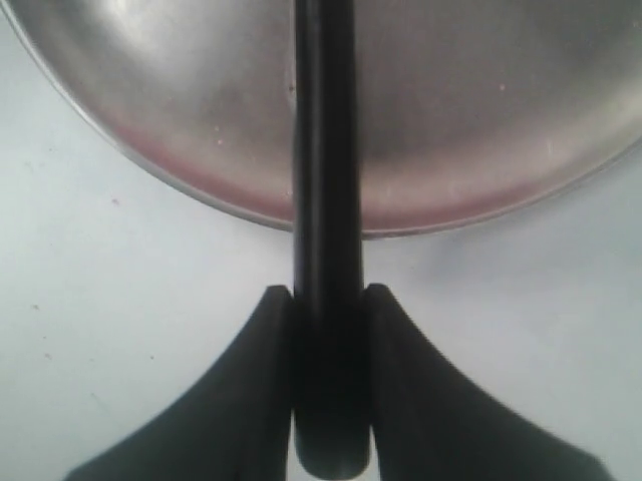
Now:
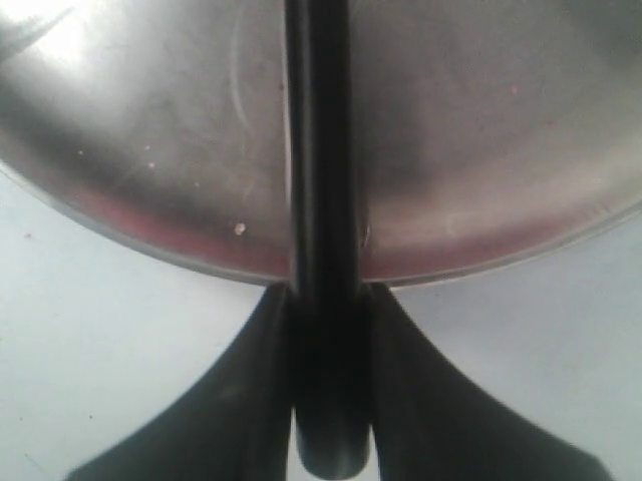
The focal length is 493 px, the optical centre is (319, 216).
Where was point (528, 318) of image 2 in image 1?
[510, 284]
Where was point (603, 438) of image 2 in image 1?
[571, 384]
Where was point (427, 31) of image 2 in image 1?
[434, 63]
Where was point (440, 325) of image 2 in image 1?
[442, 289]
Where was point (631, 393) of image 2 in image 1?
[592, 346]
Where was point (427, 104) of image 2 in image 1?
[434, 116]
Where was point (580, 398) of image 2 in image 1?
[552, 350]
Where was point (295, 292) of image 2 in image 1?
moved
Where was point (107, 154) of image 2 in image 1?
[191, 148]
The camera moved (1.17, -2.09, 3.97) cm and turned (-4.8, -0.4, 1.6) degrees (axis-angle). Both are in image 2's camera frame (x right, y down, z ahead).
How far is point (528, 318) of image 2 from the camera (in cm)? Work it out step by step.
In image 1: (510, 284)
Lens distortion: small
Corrected for the turn = (510, 284) rotated by (4.8, 0.4, -1.6) degrees = (514, 237)
Disparity in y = 237 - 318 = -81 px
Pixels from centre = 237 - 216 = 21 px
Depth = (focal length × move down - pixels from centre × move ahead) / disparity = (493 × (-2.09) - 21 × 3.97) / (-81) = (-1030.37 - 83.37) / (-81) = -1113.74 / (-81) = 13.7 cm
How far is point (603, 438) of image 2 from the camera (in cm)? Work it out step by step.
In image 1: (571, 384)
Lens distortion: small
Corrected for the turn = (571, 384) rotated by (4.8, 0.4, -1.6) degrees = (573, 333)
Disparity in y = 333 - 438 = -105 px
Pixels from centre = 333 - 216 = 117 px
Depth = (focal length × move down - pixels from centre × move ahead) / disparity = (493 × (-2.09) - 117 × 3.97) / (-105) = (-1030.37 - 464.49) / (-105) = -1494.86 / (-105) = 14.2 cm
